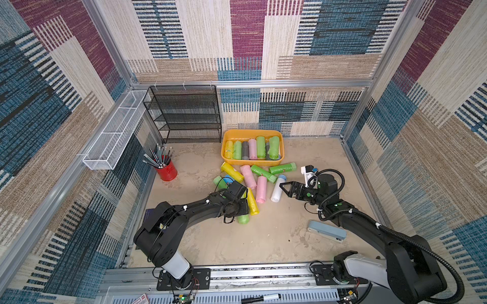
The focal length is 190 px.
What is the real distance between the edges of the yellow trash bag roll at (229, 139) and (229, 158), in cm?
13.4
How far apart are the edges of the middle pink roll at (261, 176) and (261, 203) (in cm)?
13.8
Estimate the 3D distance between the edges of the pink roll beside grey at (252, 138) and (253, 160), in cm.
14.6
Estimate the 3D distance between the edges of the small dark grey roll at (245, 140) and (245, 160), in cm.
13.0
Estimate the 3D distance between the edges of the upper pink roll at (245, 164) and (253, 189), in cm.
14.5
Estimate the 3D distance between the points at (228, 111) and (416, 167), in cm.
90.2
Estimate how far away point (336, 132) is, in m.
1.256
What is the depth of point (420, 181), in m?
0.732
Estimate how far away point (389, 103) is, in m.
0.877
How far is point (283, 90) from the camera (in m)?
1.018
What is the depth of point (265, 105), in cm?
109.3
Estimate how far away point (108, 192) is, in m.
0.795
